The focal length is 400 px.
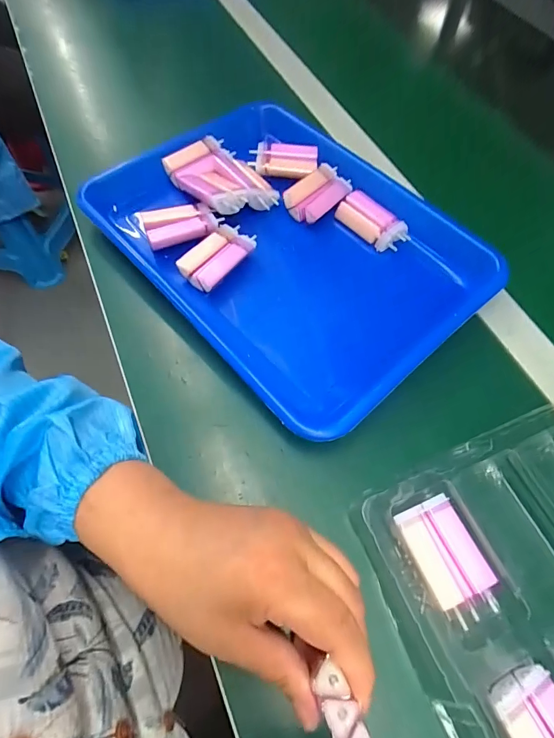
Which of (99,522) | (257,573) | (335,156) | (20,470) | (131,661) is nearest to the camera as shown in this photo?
(257,573)

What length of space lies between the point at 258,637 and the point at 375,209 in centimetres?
37.5

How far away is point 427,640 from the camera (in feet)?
0.71

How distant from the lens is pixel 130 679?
0.27 m

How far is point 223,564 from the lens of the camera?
0.598 ft

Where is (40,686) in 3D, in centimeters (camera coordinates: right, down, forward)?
(-11.2, 15.1, 18.9)

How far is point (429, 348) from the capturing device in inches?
11.96

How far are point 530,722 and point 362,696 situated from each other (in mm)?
106

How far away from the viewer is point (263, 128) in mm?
448

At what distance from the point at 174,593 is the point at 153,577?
14 mm

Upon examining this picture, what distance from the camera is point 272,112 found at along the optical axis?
17.57 inches

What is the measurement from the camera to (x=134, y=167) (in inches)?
16.19

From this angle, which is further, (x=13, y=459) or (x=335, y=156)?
(x=335, y=156)

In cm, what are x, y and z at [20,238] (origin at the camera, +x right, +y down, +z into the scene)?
(-77.9, -39.7, 121.5)

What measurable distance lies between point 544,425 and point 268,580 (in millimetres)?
224

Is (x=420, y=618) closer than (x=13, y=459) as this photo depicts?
Yes

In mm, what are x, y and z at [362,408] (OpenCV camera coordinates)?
(60, 28, 278)

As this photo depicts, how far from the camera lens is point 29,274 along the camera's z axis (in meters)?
1.34

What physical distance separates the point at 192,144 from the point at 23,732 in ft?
1.51

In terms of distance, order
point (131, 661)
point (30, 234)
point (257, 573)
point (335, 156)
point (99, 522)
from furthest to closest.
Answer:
point (30, 234) > point (335, 156) > point (131, 661) > point (99, 522) > point (257, 573)

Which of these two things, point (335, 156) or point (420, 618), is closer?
point (420, 618)

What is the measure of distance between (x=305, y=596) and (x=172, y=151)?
0.42 m

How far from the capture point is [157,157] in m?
0.40
